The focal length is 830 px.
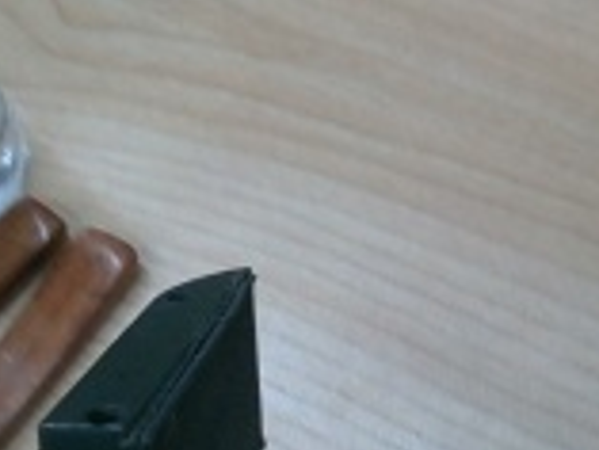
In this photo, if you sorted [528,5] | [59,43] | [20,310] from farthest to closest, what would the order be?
[59,43]
[528,5]
[20,310]

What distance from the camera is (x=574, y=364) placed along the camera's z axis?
15.9 centimetres

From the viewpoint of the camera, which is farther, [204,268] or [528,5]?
[528,5]

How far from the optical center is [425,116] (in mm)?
201

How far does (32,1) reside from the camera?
0.816ft

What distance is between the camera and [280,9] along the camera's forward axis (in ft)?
0.76

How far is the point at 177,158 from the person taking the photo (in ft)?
0.68

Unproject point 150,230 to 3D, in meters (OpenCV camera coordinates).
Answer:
(-0.033, 0.002, 0.197)

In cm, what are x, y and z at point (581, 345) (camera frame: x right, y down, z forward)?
(5.7, 2.4, 16.1)

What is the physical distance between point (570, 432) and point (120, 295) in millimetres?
98

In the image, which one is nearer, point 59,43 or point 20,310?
point 20,310

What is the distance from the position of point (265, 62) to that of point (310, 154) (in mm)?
34

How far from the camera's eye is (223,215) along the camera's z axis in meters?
0.20

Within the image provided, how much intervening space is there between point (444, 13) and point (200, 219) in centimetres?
8.6

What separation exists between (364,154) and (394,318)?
0.146 feet

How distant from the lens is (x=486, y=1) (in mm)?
220

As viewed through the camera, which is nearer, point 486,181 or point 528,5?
point 486,181

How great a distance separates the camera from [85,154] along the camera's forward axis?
0.699 feet

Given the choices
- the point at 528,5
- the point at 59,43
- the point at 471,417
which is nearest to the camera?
the point at 471,417

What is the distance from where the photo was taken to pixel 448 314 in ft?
0.56

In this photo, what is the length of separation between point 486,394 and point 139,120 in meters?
0.11

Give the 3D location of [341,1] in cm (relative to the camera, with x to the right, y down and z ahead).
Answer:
(1.2, -6.0, 22.9)

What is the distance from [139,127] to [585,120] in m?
0.11
